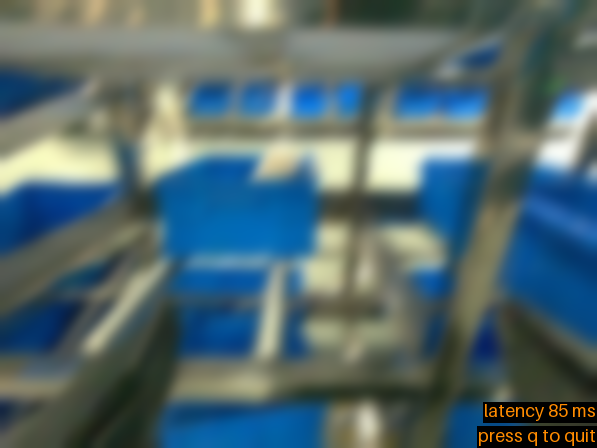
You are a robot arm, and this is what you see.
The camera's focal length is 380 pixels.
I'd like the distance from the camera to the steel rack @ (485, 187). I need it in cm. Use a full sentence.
The camera is separated from the steel rack @ (485, 187) by 32.5 cm.

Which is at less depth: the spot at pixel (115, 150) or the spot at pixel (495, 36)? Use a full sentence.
Of the spot at pixel (495, 36) and the spot at pixel (115, 150), the one nearer the lens is the spot at pixel (495, 36).

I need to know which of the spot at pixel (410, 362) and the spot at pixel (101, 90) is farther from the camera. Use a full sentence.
Of the spot at pixel (410, 362) and the spot at pixel (101, 90), the more remote from the camera is the spot at pixel (101, 90).

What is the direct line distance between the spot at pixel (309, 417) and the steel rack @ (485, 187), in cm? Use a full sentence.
The vector from the spot at pixel (309, 417) to the steel rack @ (485, 187) has a length of 56.8 cm.

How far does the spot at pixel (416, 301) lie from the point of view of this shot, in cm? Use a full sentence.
The scene depth at the spot at pixel (416, 301) is 56.0 cm.

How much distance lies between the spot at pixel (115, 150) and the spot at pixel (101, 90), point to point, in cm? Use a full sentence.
The distance of the spot at pixel (115, 150) from the spot at pixel (101, 90) is about 16.9 cm.

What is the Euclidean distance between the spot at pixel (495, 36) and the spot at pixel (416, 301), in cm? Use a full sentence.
As the crow flies, the spot at pixel (495, 36) to the spot at pixel (416, 301) is 36.6 cm.

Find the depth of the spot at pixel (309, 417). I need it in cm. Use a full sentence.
From the viewpoint of this photo, the spot at pixel (309, 417) is 71.4 cm away.

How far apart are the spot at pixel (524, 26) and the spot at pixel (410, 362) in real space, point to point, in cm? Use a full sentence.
Taking depth into account, the spot at pixel (524, 26) and the spot at pixel (410, 362) are 37.5 cm apart.

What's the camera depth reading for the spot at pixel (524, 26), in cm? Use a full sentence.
From where the picture was taken, the spot at pixel (524, 26) is about 26.3 cm away.

